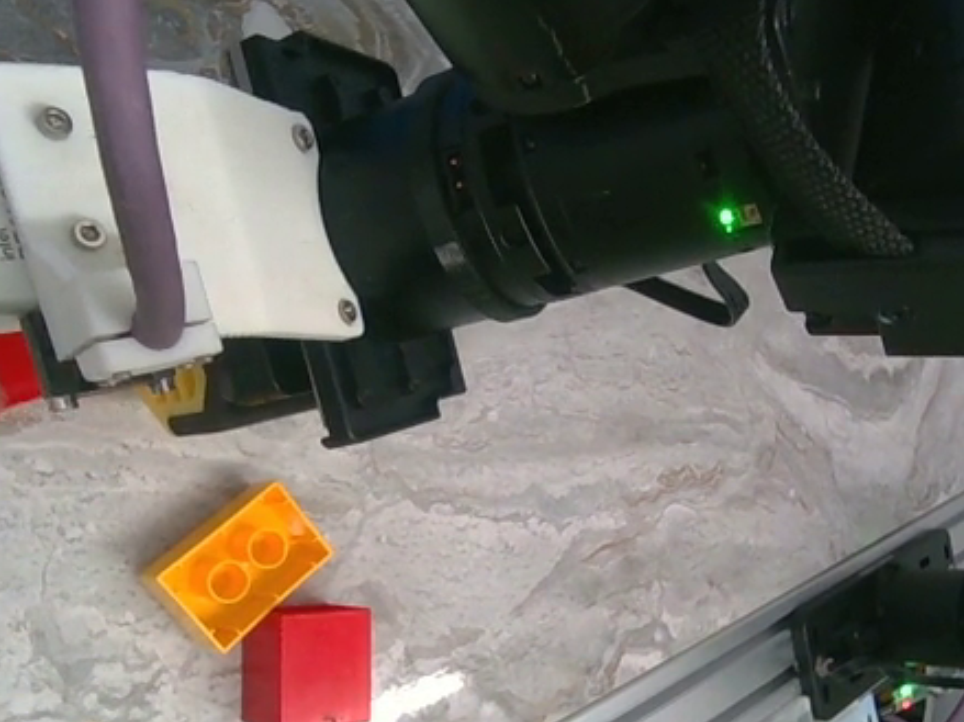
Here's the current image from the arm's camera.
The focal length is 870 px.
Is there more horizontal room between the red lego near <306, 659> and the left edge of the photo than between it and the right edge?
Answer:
no
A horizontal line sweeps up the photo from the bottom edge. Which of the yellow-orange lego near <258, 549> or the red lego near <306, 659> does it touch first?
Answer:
the red lego
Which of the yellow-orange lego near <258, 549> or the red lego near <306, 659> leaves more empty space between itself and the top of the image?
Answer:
the red lego
